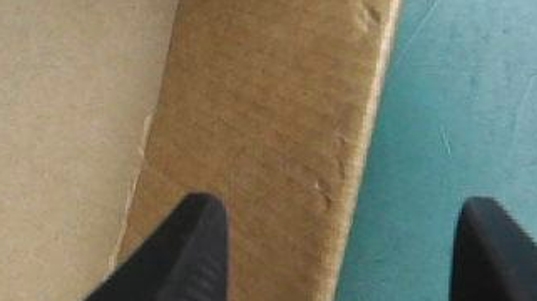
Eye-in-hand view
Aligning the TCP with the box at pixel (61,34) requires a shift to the left.
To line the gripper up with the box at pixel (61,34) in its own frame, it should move 9.5 centimetres to the left and 2.7 centimetres down.
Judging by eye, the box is 28.7 centimetres from the camera.
